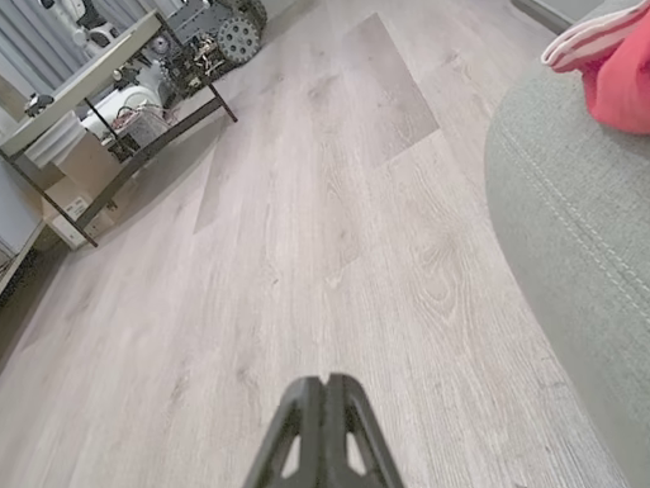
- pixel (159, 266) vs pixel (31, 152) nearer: Pixel (159, 266)
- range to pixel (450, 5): 1.84 meters
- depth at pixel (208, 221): 1.75 meters
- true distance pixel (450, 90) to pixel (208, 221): 0.74 meters
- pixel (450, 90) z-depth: 1.41 meters
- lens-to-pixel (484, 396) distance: 0.72 meters
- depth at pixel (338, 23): 2.51 meters
